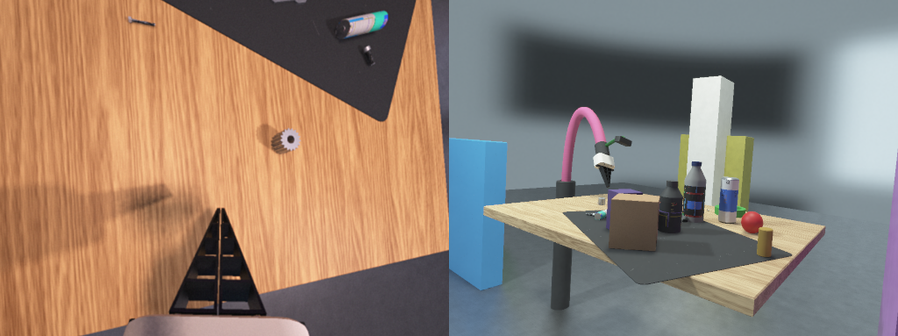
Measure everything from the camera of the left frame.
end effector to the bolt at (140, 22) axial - 0.13 m
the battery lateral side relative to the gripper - Right
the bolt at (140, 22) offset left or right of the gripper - 0.08 m left
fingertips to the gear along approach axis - 0.08 m
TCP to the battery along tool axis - 0.20 m
